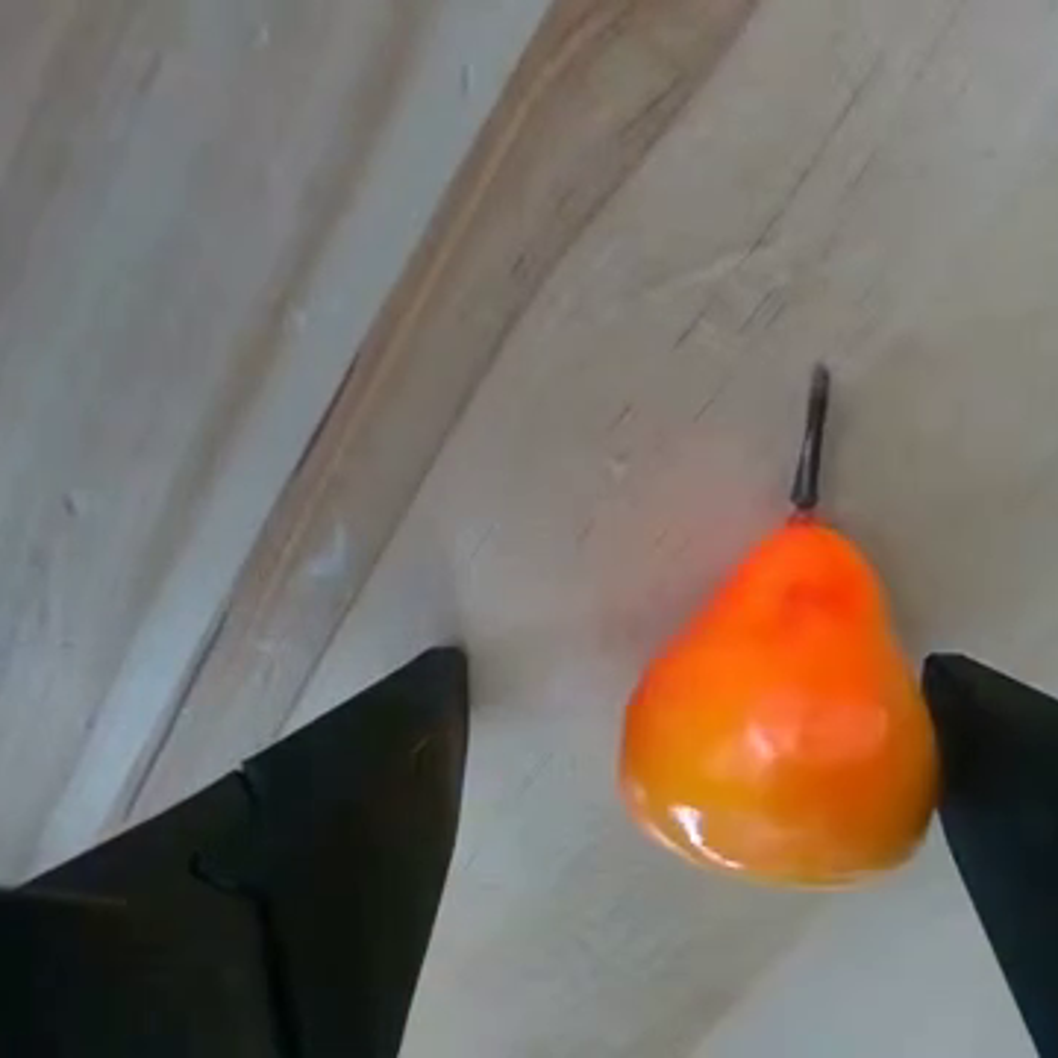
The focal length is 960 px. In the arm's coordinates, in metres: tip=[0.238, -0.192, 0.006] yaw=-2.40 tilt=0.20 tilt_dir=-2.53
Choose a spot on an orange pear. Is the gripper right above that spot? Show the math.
Orange pear: at (780, 715)
Where the gripper would land: (690, 704)
Gap right in the picture ≈ 0.002 m
Gap up in the picture ≈ 0.011 m
Picture right, in the arm's axes = (cos(yaw), sin(yaw)) = (cos(-2.40), sin(-2.40)) = (-0.737, -0.675)
Picture up, in the arm's axes = (-sin(yaw), cos(yaw)) = (0.675, -0.737)
Move = gap right · picture right + gap up · picture up = 0.002 · (-0.737, -0.675) + 0.011 · (0.675, -0.737) = (0.006, -0.009) m
New position = tip + move = (0.238, -0.192) + (0.006, -0.009) = (0.244, -0.201) m
Distance to move = √(0.006² + (-0.009)²) = 0.011 m
Lined up (within 0.02 m)? 0.011 < 0.02, so yes
